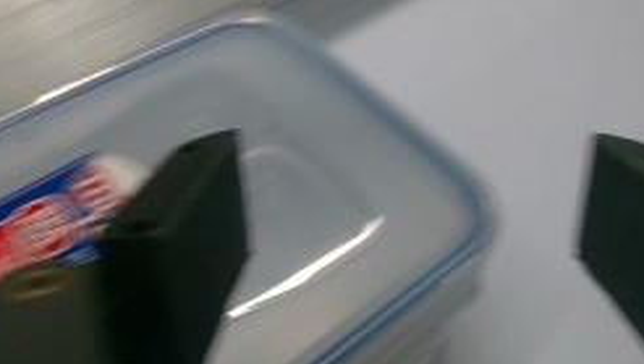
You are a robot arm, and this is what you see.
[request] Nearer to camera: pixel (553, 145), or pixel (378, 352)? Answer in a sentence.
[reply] Comparing how far pixel (553, 145) and pixel (378, 352) are from the camera, the nearer is pixel (378, 352).
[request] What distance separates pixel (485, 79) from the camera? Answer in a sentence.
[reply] Measured from the camera, pixel (485, 79) is 11 in away.
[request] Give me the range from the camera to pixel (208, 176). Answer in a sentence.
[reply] The image puts pixel (208, 176) at a depth of 4 in.
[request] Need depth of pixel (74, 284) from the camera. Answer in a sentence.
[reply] Pixel (74, 284) is at a depth of 3 in.
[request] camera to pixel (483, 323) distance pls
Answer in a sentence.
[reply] Judging by eye, pixel (483, 323) is 8 in from the camera.
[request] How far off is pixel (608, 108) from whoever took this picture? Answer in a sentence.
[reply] The distance between the camera and pixel (608, 108) comes out to 10 in.
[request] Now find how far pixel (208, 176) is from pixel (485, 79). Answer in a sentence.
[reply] The straight-line distance between pixel (485, 79) and pixel (208, 176) is 8 in.
